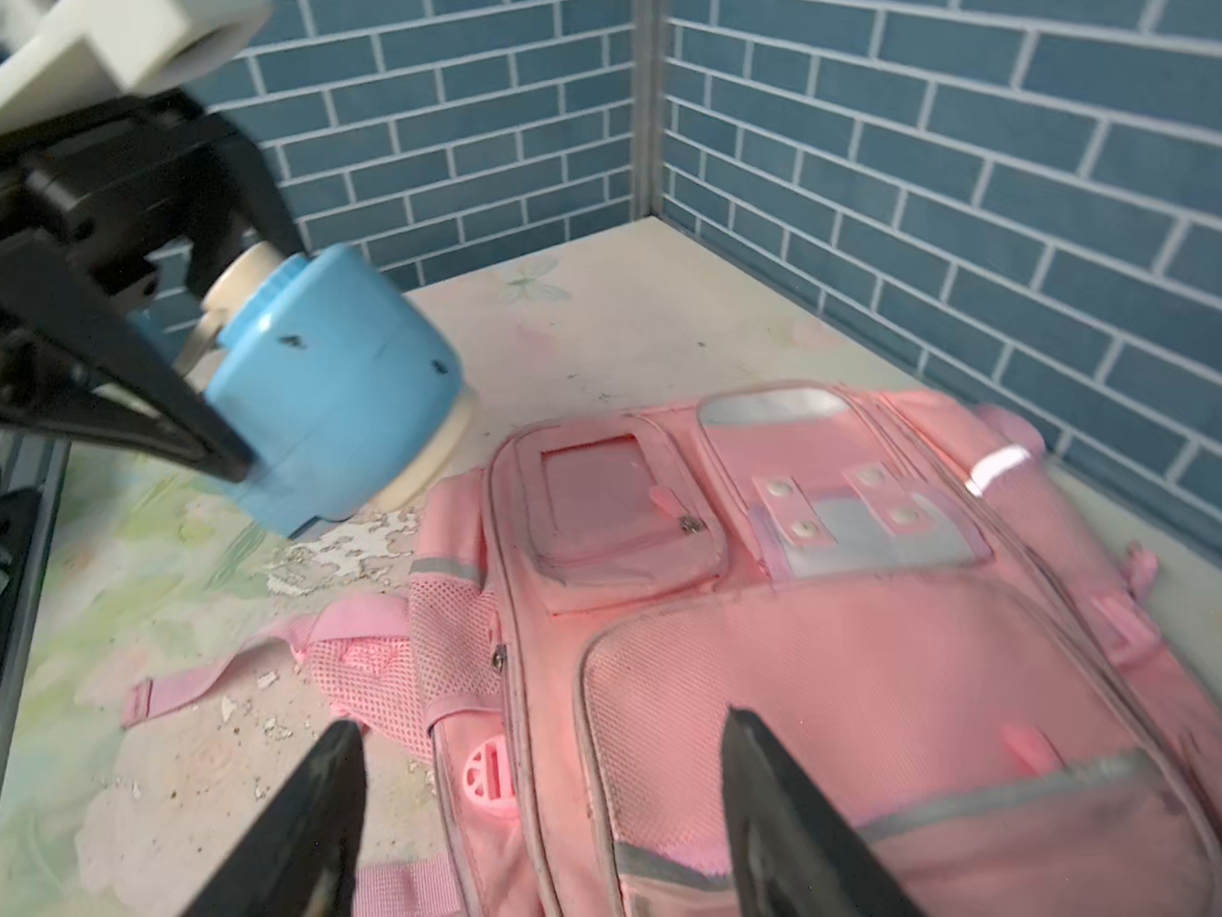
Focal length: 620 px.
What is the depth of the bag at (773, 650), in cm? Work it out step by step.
True span ≈ 46.0 cm
Edge pixels: (296, 650), (1168, 650)
Apparent span = 1168 - 296 = 872 px
Distance = focal length · true span / apparent span = 620 · 46.0 / 872 = 32.7 cm
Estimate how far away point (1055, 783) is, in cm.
24.0
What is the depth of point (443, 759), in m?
0.304
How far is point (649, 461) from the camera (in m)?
0.433
